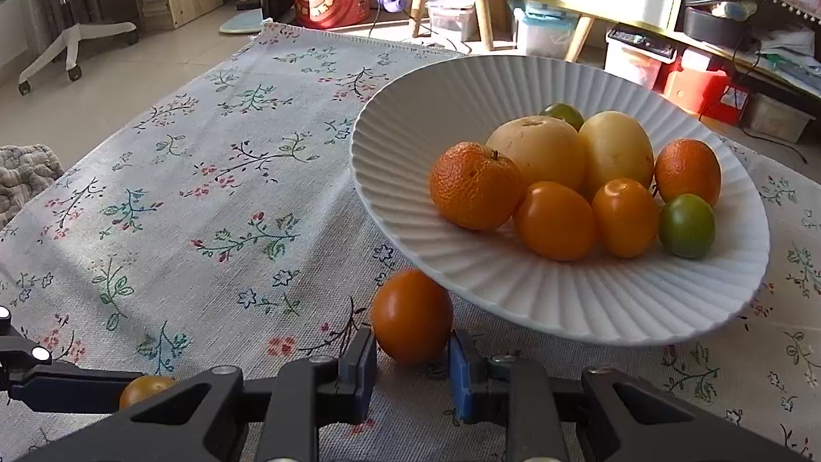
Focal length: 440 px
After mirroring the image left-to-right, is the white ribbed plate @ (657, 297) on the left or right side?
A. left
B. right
A.
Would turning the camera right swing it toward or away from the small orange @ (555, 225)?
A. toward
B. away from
A.
